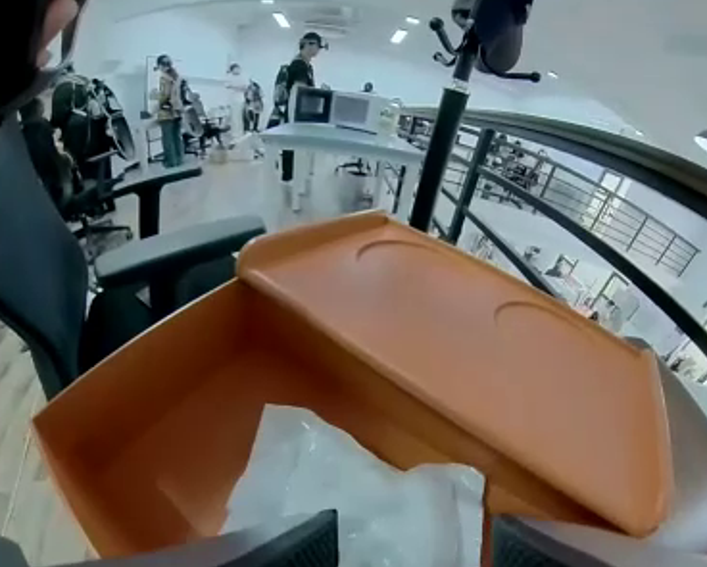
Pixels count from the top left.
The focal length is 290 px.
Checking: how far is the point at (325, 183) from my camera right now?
370.4 cm.
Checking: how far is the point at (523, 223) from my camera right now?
442.9 cm.
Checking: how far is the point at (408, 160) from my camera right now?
152.9 cm.
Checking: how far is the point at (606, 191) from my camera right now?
430.1 cm.
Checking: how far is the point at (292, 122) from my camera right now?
198.5 cm.
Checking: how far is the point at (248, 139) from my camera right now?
504.4 cm.
